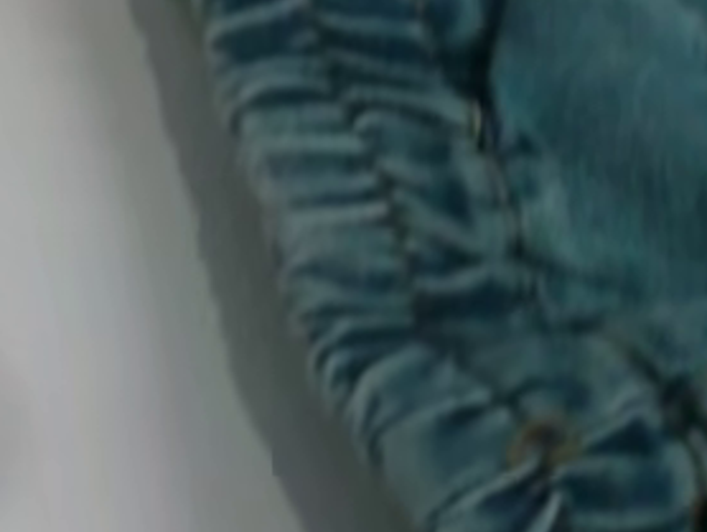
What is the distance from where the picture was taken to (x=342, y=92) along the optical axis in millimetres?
266

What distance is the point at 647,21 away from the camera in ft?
0.94

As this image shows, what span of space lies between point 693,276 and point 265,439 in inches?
3.23

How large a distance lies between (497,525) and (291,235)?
0.191 ft

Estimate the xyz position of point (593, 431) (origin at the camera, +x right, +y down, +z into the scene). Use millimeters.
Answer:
(37, 26, 240)

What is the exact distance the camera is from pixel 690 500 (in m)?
0.24

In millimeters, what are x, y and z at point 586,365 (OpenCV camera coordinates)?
(38, 16, 249)

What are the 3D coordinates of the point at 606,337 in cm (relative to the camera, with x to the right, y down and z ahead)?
(4.2, 1.2, 25.5)

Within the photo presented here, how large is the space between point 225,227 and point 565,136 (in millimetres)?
62

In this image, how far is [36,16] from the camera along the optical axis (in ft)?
0.88

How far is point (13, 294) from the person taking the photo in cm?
24.4

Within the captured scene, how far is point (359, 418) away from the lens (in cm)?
23.8

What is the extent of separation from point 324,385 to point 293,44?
62mm

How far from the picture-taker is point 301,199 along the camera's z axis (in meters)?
0.26

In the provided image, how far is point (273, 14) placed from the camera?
266mm

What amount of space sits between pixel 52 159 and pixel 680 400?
0.11m

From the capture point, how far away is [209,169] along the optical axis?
10.55 inches
